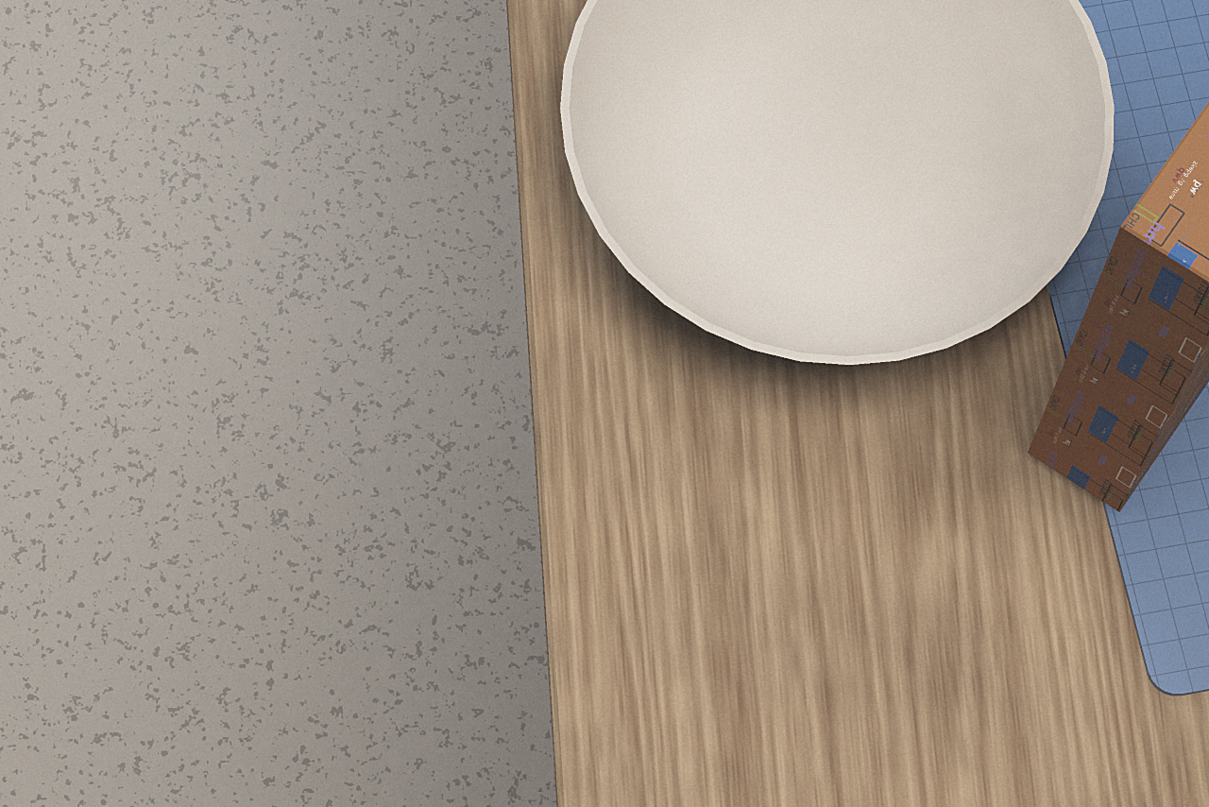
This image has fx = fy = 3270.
Distance to the spot at x=142, y=38 exceeds distance to the bowl at pixel x=839, y=162 by how much?
(1) 1.373 m
(2) 0.746 m
(3) 0.405 m
-> 2
What's the range from the camera to the spot at x=1200, y=722?
(1) 1.071 m
(2) 2.078 m
(3) 4.029 m
(4) 7.814 m
-> 1
Next, the distance between the bowl at pixel x=839, y=162 and the spot at x=885, y=32.
(1) 0.053 m
(2) 0.032 m
-> 1
Tell me how far it is between the spot at x=1200, y=722 and the spot at x=142, y=38.
(1) 0.982 m
(2) 1.986 m
-> 1
camera to the spot at x=378, y=12 longer than camera to the spot at x=663, y=2?
(1) Yes
(2) No
-> 1
What is the depth value of the spot at x=789, y=164?
(1) 1.926 m
(2) 1.133 m
-> 2
